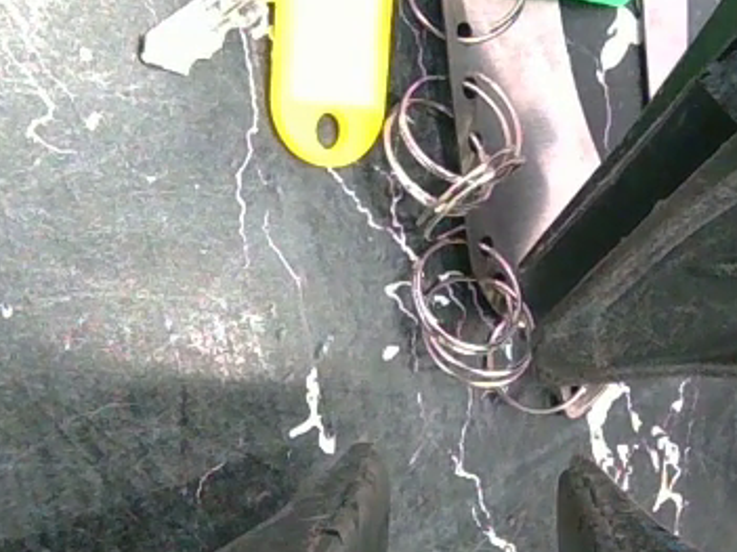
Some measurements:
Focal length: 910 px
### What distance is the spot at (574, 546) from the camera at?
I'd say 11.9 centimetres.

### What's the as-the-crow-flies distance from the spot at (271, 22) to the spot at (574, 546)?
9.5 centimetres or so.

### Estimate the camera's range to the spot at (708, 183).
Close to 13.3 centimetres.

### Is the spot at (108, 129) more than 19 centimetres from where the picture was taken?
No

